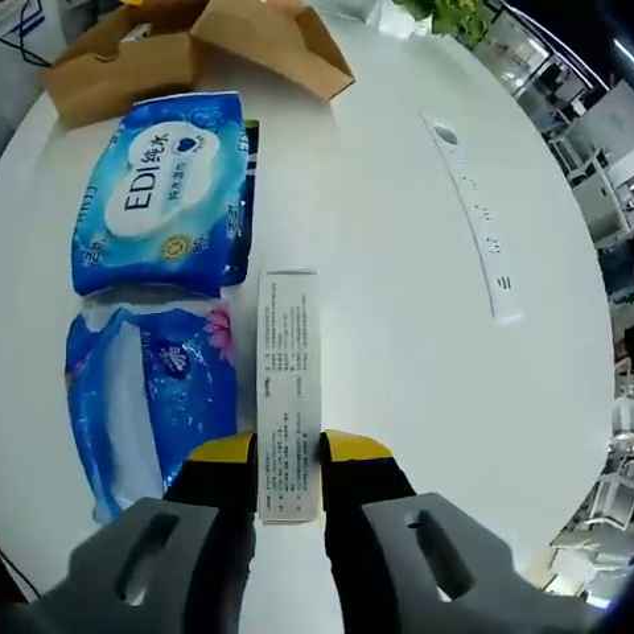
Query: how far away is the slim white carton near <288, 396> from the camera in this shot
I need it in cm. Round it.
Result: 11cm
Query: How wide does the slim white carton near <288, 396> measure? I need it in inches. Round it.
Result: 1in
